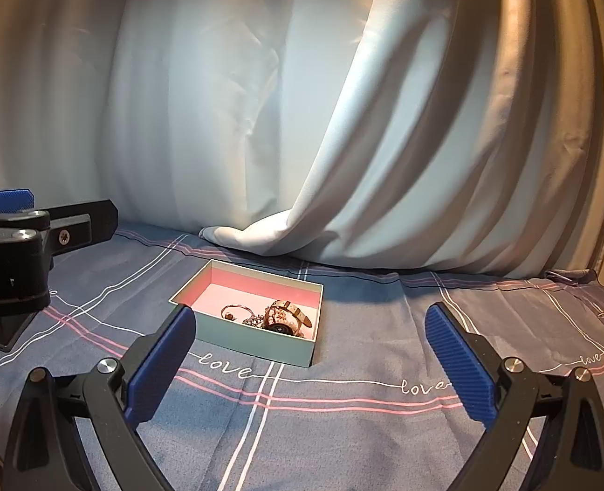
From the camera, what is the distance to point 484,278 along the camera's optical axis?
2.006 feet

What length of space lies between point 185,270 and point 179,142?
26.0cm

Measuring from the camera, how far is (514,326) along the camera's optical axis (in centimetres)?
41.9

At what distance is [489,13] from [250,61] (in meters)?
0.50

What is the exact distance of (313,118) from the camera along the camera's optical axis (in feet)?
1.52

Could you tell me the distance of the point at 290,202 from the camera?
22.51 inches

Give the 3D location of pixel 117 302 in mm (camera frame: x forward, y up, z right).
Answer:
(395, -99, -302)

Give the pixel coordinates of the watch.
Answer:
(286, 316)

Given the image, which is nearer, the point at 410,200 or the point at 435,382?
the point at 435,382

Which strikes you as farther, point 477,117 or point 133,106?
point 133,106

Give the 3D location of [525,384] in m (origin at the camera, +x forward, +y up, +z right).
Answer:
(0.057, -0.042, 0.063)

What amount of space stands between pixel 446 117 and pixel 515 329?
1.364 ft

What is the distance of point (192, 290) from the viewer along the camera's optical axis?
0.42 metres

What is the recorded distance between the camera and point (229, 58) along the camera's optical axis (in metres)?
0.45

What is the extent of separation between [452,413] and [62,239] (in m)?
0.38

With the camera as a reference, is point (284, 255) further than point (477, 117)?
Yes

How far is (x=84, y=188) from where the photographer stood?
599mm

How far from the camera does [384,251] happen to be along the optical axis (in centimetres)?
53.8
